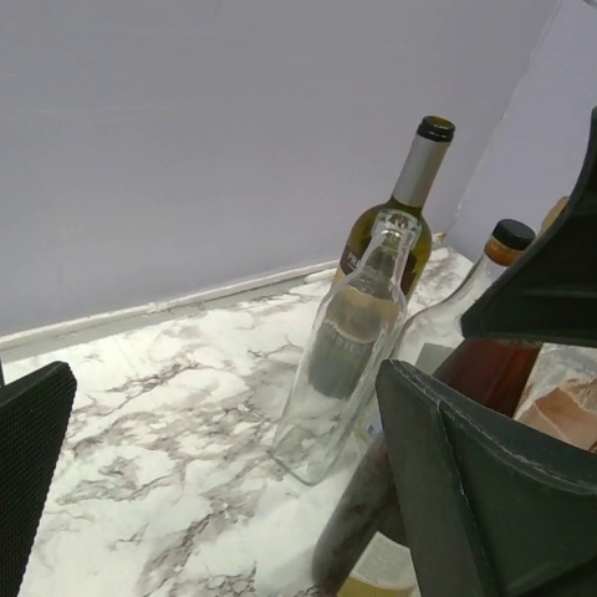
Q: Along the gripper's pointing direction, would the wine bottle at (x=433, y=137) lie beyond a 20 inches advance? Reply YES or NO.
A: NO
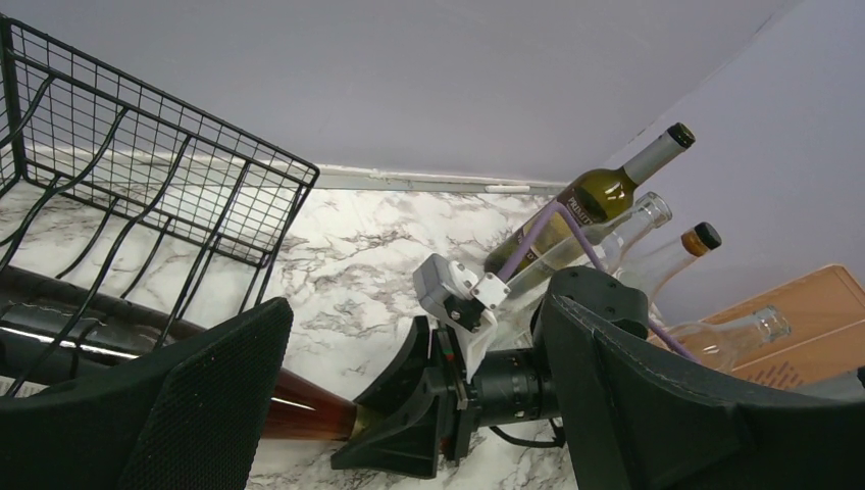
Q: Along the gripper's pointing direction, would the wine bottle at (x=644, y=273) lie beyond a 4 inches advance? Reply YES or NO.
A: YES
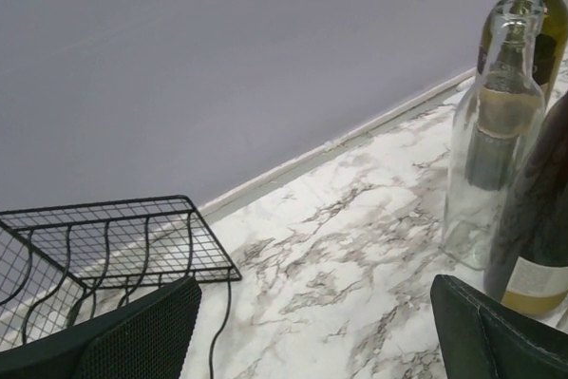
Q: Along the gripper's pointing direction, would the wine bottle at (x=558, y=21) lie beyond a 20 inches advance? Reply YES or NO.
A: NO
